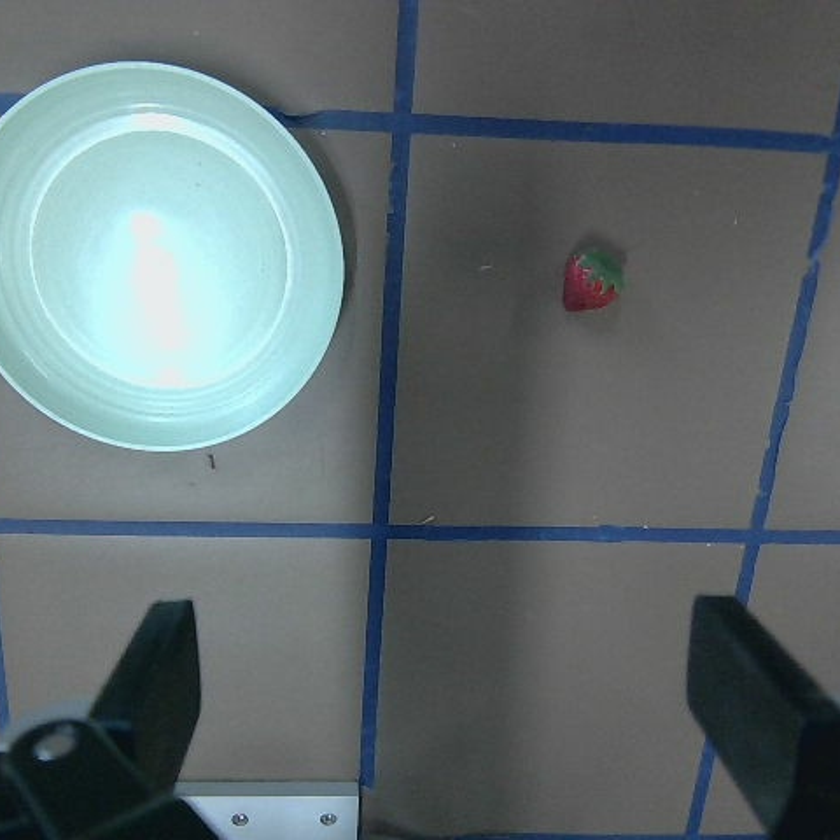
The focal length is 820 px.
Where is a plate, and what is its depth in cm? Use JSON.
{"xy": [149, 237], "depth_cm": 43.1}
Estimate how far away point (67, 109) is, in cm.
39.8
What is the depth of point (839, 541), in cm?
52.0
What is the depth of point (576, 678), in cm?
54.1
